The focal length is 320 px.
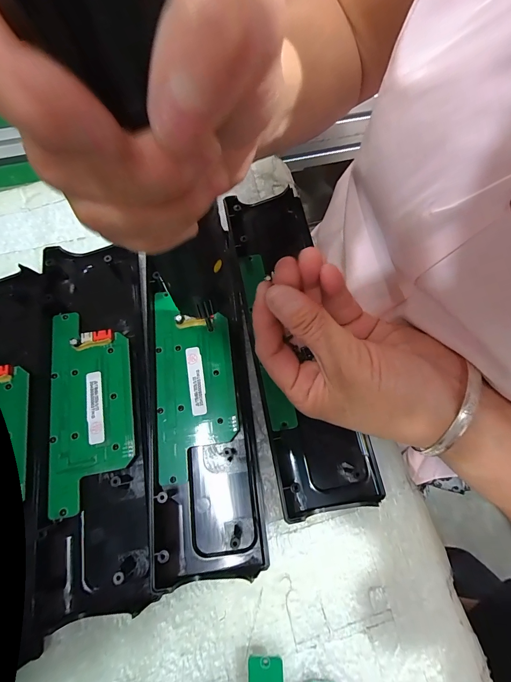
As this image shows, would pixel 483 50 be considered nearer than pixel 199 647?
Yes

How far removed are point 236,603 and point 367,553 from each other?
0.087 m

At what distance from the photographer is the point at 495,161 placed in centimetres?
10.6

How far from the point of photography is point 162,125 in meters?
0.076

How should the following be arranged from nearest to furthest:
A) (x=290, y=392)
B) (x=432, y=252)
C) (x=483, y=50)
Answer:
(x=483, y=50)
(x=432, y=252)
(x=290, y=392)

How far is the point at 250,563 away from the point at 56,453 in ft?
0.466

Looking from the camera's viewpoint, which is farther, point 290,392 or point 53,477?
point 53,477

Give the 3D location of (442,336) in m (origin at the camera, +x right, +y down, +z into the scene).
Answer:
(0.096, -0.002, 0.165)

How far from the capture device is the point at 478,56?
10.1 cm

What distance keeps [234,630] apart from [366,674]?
0.080 meters

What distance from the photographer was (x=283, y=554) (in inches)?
8.10

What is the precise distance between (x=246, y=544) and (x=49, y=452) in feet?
0.460

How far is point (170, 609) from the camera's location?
194 millimetres

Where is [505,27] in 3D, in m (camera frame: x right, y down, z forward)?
(0.074, -0.093, 0.095)

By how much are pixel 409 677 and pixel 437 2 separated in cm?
32.3

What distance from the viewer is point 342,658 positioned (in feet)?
0.616

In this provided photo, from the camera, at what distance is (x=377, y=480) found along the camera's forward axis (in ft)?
0.710

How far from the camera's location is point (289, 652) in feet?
0.616

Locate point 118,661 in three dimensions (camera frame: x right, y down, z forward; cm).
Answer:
(-7.8, 18.3, 18.4)

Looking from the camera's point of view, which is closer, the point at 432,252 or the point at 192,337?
the point at 432,252

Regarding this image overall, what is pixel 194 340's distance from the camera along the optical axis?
23.8cm

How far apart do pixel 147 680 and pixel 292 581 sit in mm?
96

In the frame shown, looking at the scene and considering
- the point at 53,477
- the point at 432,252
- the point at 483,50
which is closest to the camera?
the point at 483,50
